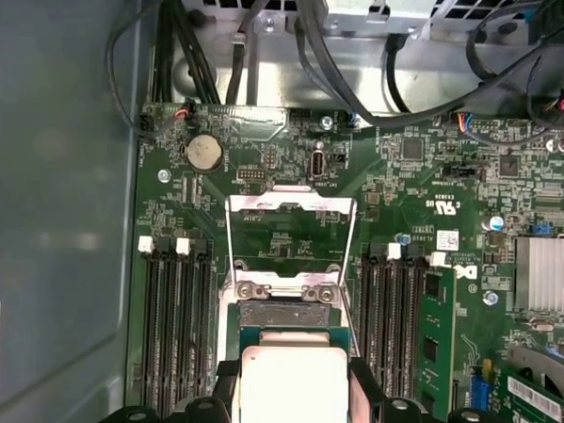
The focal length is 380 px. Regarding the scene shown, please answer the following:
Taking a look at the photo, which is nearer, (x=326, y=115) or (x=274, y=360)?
(x=274, y=360)

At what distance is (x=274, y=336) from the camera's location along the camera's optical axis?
5.94 inches

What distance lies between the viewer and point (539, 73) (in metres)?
0.228

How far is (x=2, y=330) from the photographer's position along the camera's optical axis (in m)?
0.113

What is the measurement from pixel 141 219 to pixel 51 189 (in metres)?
0.084

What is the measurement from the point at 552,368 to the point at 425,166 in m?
0.118

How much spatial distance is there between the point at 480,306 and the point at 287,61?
190 millimetres

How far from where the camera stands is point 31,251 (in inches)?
4.94

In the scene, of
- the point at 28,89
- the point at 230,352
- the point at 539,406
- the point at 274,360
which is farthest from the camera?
the point at 230,352

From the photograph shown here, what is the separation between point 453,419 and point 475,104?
198 millimetres

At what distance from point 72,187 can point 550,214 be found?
0.256 meters

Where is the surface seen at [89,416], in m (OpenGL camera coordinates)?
(-0.094, -0.101, -0.177)

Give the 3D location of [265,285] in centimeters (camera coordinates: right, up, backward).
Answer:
(-1.0, -4.2, -21.1)

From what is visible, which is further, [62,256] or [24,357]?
[62,256]

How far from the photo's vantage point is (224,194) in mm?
219

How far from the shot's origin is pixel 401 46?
234 mm

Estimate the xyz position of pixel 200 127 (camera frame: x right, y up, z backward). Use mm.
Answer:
(-49, 50, -222)

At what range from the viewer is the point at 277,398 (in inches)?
5.68

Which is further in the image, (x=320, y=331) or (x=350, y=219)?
(x=350, y=219)

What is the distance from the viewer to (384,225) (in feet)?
0.724

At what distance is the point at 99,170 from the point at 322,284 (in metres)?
0.131

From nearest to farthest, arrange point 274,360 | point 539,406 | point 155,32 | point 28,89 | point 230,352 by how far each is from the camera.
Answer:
point 28,89 < point 274,360 < point 539,406 < point 230,352 < point 155,32

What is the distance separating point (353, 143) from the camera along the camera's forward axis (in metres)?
0.223
